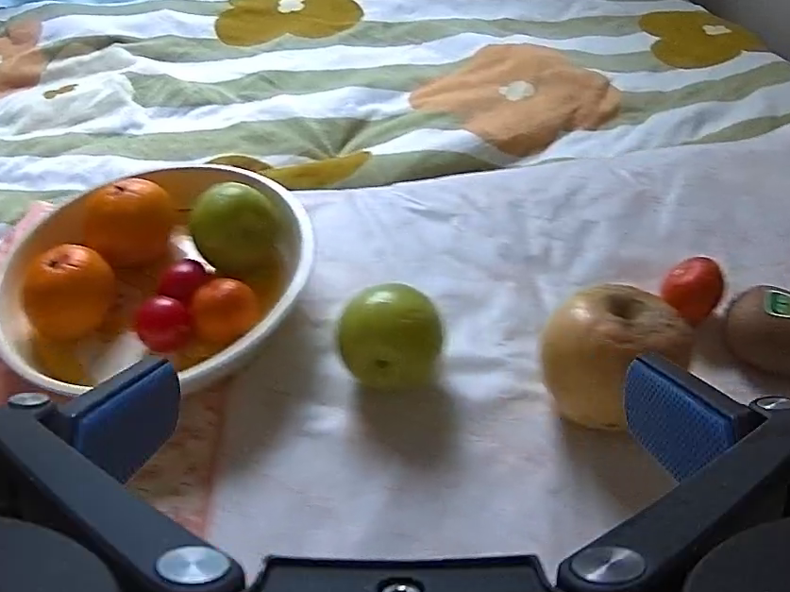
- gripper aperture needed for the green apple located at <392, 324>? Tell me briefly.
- Maybe 51 mm.
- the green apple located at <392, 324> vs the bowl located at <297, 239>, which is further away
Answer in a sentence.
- The bowl is more distant.
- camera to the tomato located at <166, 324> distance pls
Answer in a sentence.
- It's 357 mm away.
